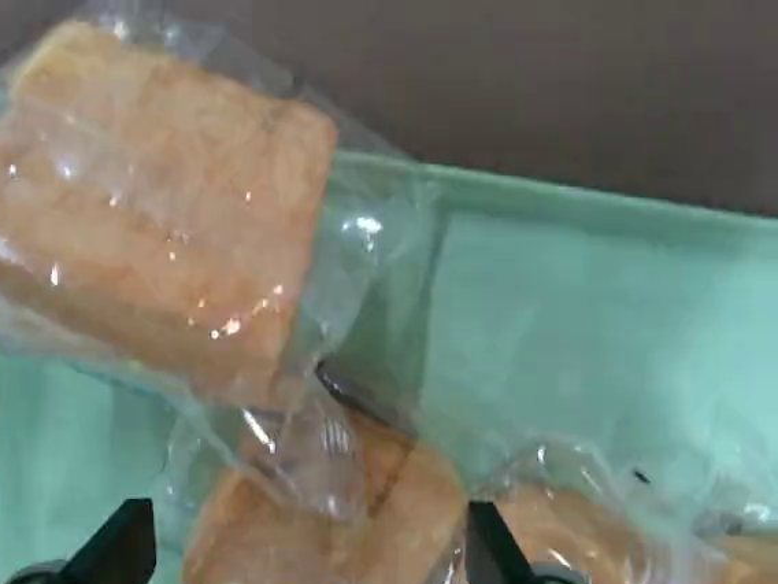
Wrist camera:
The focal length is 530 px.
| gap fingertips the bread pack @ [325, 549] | 15 mm |
